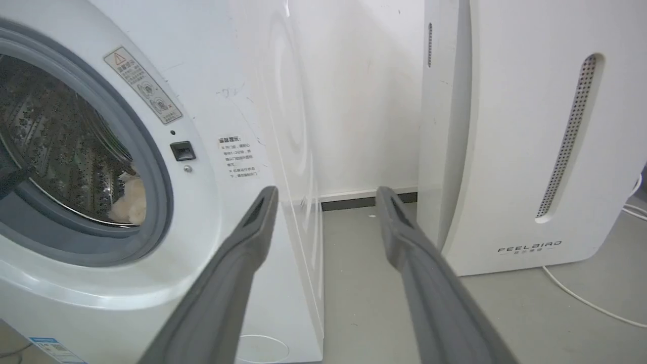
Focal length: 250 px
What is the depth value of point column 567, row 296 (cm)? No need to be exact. 53 centimeters.
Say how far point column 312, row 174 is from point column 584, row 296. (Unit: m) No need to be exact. 0.70 meters.
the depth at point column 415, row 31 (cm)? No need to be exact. 65 centimeters.
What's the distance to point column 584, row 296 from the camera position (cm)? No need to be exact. 52 centimeters.
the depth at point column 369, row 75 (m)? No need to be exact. 0.71 meters.
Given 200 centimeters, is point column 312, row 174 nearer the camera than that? Yep.
